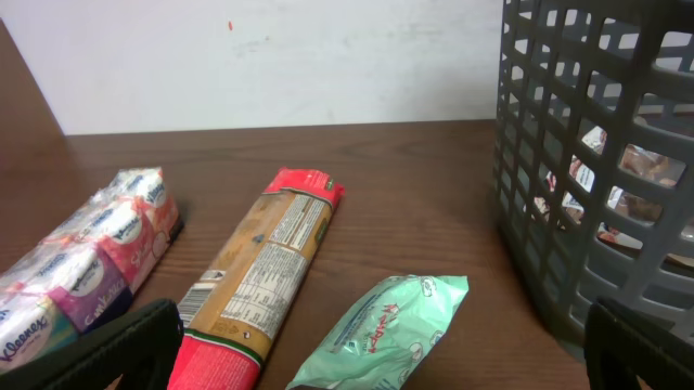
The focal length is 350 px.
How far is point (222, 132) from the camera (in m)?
0.62
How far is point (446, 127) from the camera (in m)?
0.58
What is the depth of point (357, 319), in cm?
23.1
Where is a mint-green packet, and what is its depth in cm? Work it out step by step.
Position in the image: (388, 330)
Opposite edges: (349, 310), (416, 366)
Apparent span = √((416 - 349)² + (366 - 310)²) = 87 px
Physical span ≈ 5.5 cm
Depth = focal length · physical span / apparent span = 350 · 5.5 / 87 = 22.1 cm
